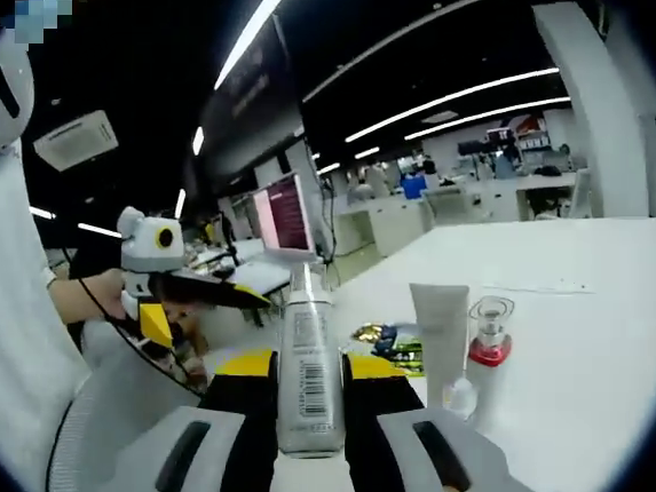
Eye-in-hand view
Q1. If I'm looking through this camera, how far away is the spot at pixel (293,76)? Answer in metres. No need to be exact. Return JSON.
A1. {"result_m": 0.43}

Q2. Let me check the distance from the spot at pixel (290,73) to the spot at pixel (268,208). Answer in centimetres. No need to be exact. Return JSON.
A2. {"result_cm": 46}

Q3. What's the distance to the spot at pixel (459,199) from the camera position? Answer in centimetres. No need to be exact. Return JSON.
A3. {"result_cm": 181}

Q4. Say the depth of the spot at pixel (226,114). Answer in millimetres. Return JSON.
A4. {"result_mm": 668}

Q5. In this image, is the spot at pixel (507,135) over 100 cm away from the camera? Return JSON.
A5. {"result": true}

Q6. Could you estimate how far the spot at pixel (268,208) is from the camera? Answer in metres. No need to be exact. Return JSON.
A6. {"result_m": 0.80}

